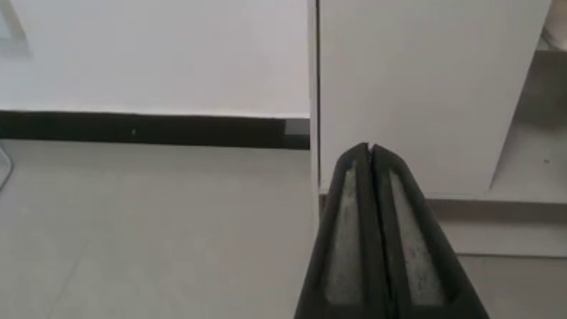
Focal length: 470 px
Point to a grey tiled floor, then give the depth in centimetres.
132,292, 81.8 cm

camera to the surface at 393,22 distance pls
55.5 cm.

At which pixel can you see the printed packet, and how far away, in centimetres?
Not in view.

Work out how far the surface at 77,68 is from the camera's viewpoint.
100.9 cm.

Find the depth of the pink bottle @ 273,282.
Can't see any pink bottle.

